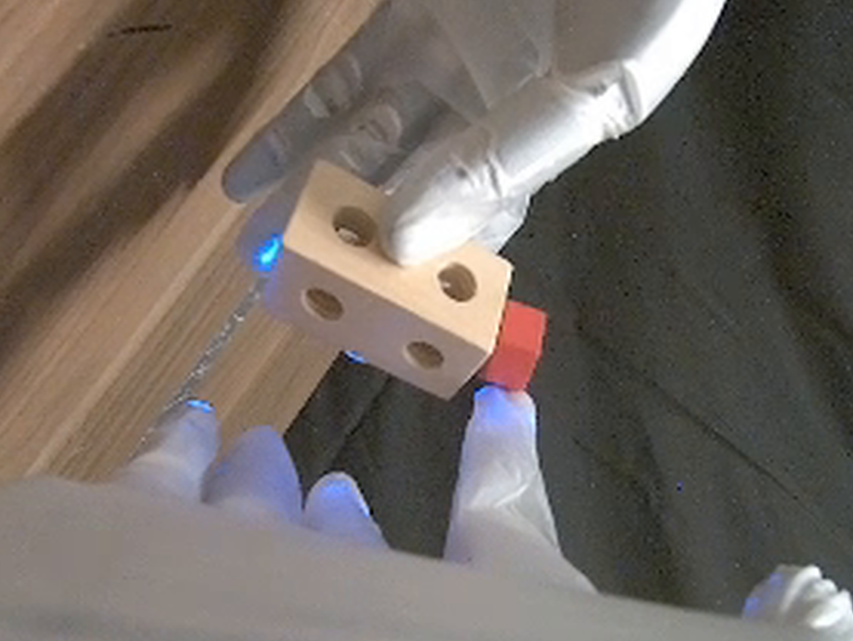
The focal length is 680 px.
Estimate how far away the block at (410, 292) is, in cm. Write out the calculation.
True span ≈ 6.0 cm
Opposite edges: (285, 232), (495, 334)
Apparent span = √((495 - 285)² + (334 - 232)²) = 233 px
Depth = focal length · true span / apparent span = 680 · 6.0 / 233 = 17.5 cm
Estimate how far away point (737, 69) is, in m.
0.80
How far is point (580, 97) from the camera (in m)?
0.19
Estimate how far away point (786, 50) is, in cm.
80.6
